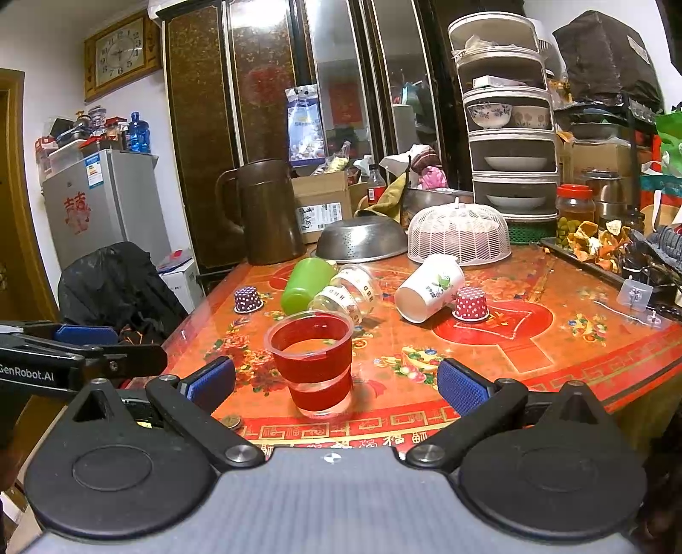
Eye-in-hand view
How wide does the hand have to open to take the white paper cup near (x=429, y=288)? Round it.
6 cm

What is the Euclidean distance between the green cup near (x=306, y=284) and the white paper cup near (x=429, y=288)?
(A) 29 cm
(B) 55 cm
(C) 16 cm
C

